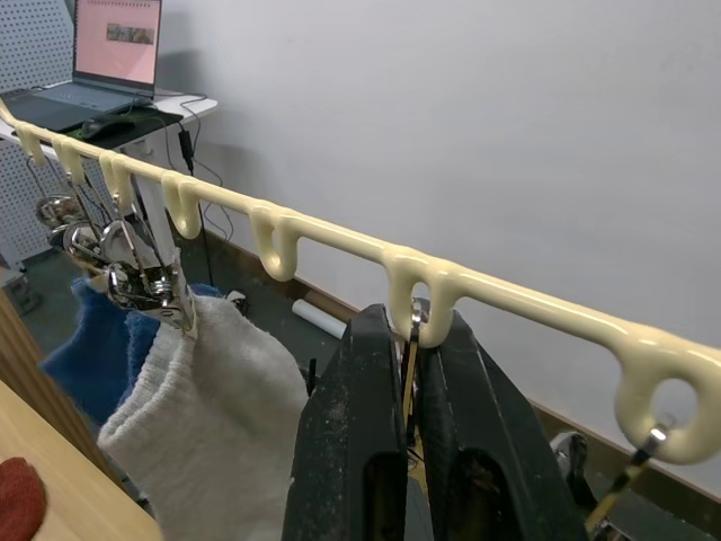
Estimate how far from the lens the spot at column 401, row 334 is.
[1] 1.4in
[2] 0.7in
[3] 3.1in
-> [3]
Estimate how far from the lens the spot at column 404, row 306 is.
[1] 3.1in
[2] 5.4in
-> [1]
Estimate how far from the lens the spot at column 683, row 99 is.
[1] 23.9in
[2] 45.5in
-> [1]
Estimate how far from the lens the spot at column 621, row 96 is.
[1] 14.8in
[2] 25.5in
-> [2]
